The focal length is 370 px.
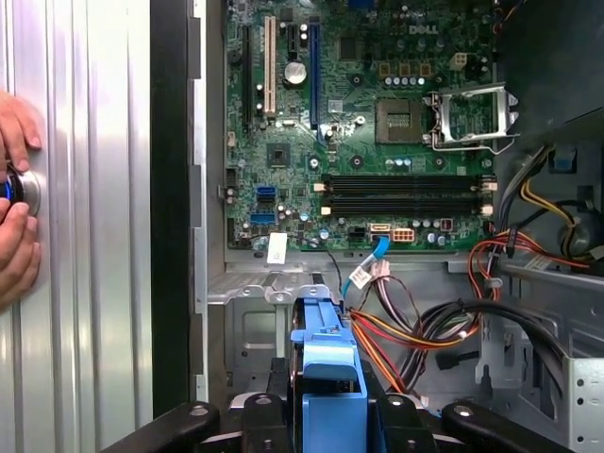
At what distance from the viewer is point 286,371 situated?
136 millimetres

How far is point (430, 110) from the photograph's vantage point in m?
0.338

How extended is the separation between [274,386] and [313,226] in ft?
0.732

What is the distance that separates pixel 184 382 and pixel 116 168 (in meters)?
0.254

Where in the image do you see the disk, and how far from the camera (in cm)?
(326, 372), 12.2 cm

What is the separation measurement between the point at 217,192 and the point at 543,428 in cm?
30.7

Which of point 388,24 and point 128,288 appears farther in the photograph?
point 128,288

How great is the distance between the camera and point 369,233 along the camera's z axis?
0.336 meters

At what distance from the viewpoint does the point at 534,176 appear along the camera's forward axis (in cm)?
34.6

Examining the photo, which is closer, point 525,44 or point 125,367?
point 525,44

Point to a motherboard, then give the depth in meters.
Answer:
[378,123], 0.337 meters

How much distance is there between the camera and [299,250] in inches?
13.60

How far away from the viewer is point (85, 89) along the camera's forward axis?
0.360 m

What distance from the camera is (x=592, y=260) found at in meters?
0.333

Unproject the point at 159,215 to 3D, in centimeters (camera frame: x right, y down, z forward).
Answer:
(-7.1, -0.8, 18.5)

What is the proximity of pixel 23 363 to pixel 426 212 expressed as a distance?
415 mm

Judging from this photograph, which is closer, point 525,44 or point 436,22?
point 525,44

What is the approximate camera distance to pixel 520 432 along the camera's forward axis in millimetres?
95

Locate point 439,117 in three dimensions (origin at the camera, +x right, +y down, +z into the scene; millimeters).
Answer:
(122, -102, 331)
